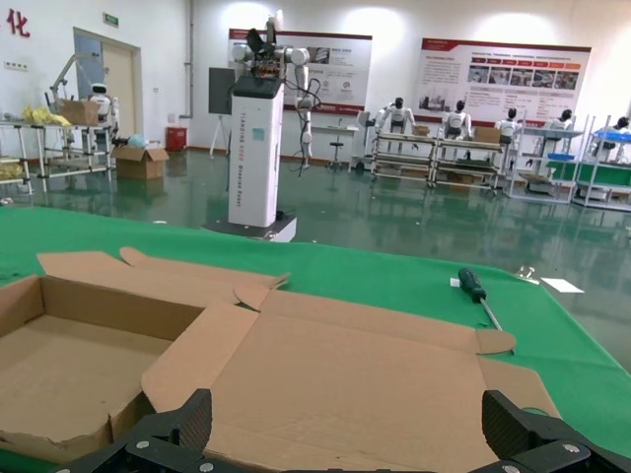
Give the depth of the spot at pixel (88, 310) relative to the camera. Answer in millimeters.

Around 480 mm

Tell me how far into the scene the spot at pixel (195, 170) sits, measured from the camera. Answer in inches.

Around 228.3 in

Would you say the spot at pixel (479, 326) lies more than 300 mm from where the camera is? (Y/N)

Y

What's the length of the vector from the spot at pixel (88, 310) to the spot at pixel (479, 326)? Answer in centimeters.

Around 53.0 cm

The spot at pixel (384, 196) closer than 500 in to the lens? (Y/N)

Y

